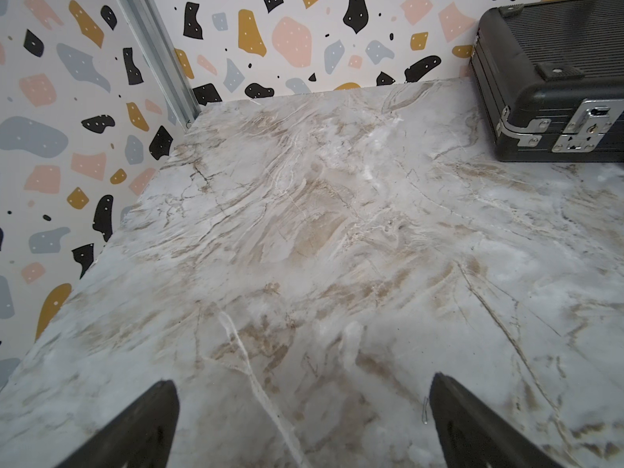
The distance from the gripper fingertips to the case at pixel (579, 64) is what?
About 30.6 cm from the case at pixel (579, 64).
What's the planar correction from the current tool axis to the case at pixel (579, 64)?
It's 21.9 cm right and 11.0 cm up.
